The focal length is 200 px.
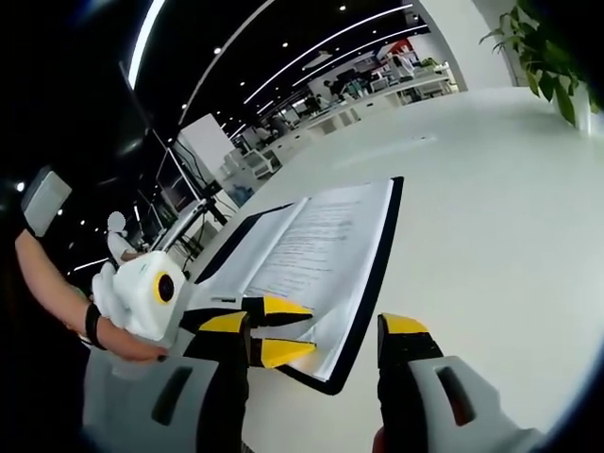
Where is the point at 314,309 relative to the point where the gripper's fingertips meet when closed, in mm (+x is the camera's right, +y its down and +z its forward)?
(1, 17, 64)

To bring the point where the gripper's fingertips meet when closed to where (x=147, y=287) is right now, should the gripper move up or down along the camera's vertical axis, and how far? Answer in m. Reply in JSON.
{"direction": "up", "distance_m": 0.021}

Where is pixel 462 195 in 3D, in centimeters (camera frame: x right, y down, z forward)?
(19.2, -4.4, 19.3)

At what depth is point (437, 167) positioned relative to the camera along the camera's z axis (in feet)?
0.870

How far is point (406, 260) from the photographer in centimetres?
18.4

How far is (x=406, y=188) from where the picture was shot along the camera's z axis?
0.274 metres

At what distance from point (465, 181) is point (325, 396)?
29.8 cm

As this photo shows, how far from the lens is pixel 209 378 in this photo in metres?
0.045

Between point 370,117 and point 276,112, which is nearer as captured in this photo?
point 370,117

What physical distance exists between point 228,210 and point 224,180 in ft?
8.029

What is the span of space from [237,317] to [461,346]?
0.500 feet

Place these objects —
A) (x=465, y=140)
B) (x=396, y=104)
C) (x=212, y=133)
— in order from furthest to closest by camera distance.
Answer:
(x=212, y=133), (x=396, y=104), (x=465, y=140)

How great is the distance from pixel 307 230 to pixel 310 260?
0.237ft

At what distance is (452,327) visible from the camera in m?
0.108

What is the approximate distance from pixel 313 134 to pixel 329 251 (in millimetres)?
2756

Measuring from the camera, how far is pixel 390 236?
0.724 ft

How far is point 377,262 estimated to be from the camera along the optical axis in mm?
202

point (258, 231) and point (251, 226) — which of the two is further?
point (251, 226)

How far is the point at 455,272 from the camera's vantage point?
0.139m

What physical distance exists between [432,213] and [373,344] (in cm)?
16.4

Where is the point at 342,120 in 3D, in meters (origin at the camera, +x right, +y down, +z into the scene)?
(0.560, -1.930, 3.058)

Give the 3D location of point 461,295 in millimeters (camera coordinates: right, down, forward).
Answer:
(123, 53, 121)

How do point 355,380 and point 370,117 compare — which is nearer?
point 355,380

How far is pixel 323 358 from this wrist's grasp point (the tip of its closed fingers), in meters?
0.049

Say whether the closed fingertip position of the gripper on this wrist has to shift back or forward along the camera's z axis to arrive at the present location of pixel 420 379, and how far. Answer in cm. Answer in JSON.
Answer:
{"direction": "back", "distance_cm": 8.1}

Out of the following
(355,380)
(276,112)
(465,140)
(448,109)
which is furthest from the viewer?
(276,112)

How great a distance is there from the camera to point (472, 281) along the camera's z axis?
12.2 centimetres
